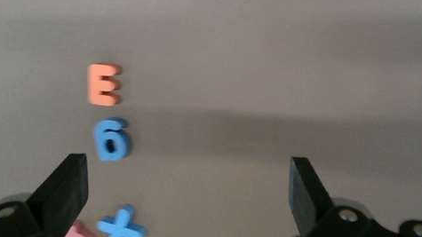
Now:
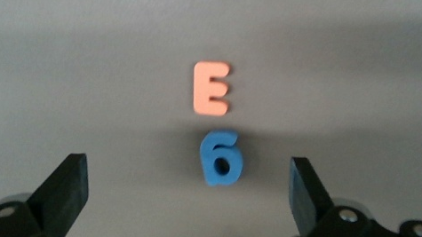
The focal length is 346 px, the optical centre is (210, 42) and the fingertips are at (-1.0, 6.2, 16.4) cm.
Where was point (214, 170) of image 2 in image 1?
[105, 149]
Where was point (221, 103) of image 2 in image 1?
[111, 96]
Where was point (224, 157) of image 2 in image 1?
[113, 139]
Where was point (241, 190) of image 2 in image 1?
[127, 164]
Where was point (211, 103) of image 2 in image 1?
[103, 96]
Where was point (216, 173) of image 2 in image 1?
[106, 151]
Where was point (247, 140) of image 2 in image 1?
[132, 125]
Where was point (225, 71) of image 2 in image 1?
[113, 71]
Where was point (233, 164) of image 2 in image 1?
[120, 144]
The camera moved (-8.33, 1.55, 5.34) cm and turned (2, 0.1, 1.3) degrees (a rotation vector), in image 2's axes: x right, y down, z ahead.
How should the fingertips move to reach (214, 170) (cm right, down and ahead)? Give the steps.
Match in image 1: (105, 149)
Lens distortion: small
Without the rotation = (105, 149) rotated by (-2, -0.1, -1.3) degrees = (106, 165)
Parallax in x = 106 − 214 = -108 px
Pixels from centre = 106 − 210 = -104 px
Depth = (focal length × move right − pixels from centre × move ahead) ÷ parallax = (346 × (-8.33) − (-104) × 5.34) ÷ (-108) = (-2882.18 − (-555.36)) ÷ (-108) = -2326.82 ÷ (-108) = 21.5 cm
Right of the camera = (x − centre x) × depth ÷ focal length = (214 − 210) × 21.5 ÷ 346 = 0.2 cm
Down from the camera = (y − centre y) × depth ÷ focal length = (170 − 42) × 21.5 ÷ 346 = 8.0 cm
Offset = (right, down, depth) − fingertips = (0.2, 8.0, 21.5) − (-1.0, 6.2, 16.4) = (1.2, 1.8, 5.1) cm
Between the fingers? no
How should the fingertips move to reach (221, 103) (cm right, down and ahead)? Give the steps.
Match in image 1: (111, 96)
Lens distortion: small
Without the rotation = (111, 96) rotated by (-2, -0.1, -1.3) degrees = (111, 111)
Parallax in x = 111 − 221 = -110 px
Pixels from centre = 111 − 210 = -99 px
Depth = (focal length × move right − pixels from centre × move ahead) ÷ parallax = (346 × (-8.33) − (-99) × 5.34) ÷ (-110) = (-2882.18 − (-528.66)) ÷ (-110) = -2353.52 ÷ (-110) = 21.4 cm
Right of the camera = (x − centre x) × depth ÷ focal length = (221 − 210) × 21.4 ÷ 346 = 0.7 cm
Down from the camera = (y − centre y) × depth ÷ focal length = (103 − 42) × 21.4 ÷ 346 = 3.8 cm
Offset = (right, down, depth) − fingertips = (0.7, 3.8, 21.4) − (-1.0, 6.2, 16.4) = (1.7, -2.4, 5.0) cm
Between the fingers? no
